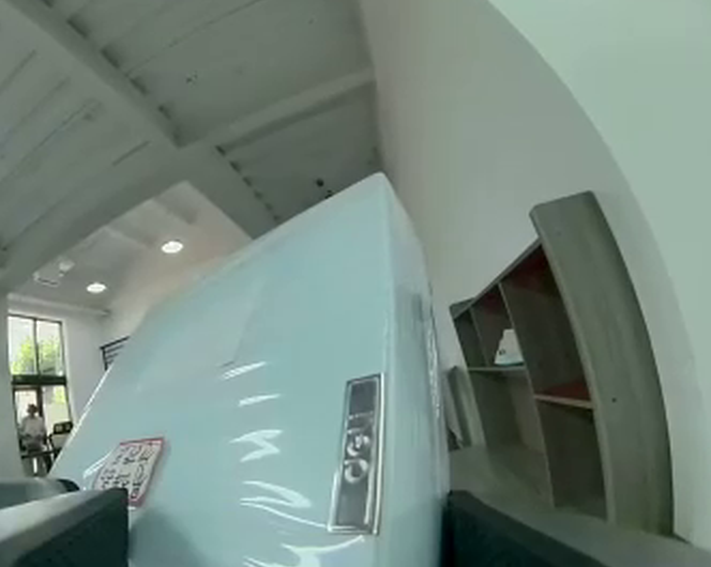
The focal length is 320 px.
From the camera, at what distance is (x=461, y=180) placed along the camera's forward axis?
1186 millimetres

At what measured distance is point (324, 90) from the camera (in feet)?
5.892

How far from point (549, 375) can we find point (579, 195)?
39.6 cm

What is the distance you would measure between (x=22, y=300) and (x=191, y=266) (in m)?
4.505

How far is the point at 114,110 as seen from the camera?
137.8cm

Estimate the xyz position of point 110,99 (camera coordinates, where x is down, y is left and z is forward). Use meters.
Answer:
(-1.023, 1.198, 1.310)

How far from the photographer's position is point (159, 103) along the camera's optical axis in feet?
5.339

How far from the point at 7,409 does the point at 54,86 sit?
2.677m

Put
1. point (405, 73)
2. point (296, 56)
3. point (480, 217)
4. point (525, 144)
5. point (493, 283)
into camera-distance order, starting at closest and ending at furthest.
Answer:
1. point (525, 144)
2. point (493, 283)
3. point (480, 217)
4. point (405, 73)
5. point (296, 56)

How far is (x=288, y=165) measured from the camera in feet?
8.562

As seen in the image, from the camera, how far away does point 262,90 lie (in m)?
1.856

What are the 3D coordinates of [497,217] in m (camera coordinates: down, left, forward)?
(-0.207, -0.433, 0.987)

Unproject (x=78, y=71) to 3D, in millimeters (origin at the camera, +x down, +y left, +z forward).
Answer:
(-1090, 1229, 1092)

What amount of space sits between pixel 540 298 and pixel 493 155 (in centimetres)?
40.7

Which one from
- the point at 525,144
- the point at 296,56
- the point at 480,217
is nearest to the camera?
the point at 525,144

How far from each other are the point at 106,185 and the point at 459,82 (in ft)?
7.149

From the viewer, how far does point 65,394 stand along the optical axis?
584.0 centimetres

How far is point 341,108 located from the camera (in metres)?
2.214

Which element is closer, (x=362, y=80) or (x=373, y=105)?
(x=362, y=80)

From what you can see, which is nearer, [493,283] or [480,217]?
[493,283]

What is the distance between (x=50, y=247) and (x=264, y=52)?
210.6 centimetres

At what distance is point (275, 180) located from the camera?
272.8cm
